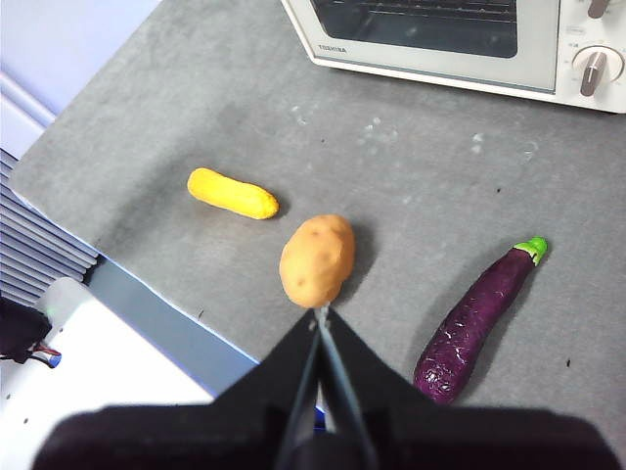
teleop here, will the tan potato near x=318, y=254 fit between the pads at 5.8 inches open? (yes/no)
yes

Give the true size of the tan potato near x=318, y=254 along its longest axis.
approximately 3.6 inches

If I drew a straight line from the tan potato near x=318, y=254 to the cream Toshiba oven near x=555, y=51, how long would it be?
approximately 10.2 inches

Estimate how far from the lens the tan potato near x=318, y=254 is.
approximately 15.4 inches

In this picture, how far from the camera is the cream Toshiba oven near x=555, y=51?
approximately 14.3 inches

